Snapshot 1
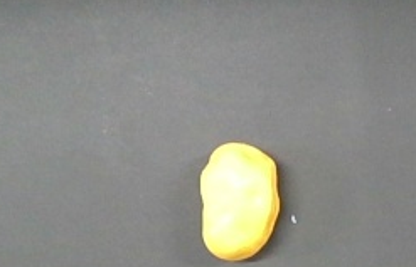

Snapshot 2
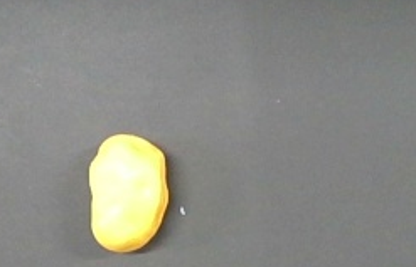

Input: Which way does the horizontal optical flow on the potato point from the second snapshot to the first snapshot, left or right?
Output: Right.
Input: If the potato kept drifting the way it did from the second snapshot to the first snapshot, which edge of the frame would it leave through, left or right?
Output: Right.
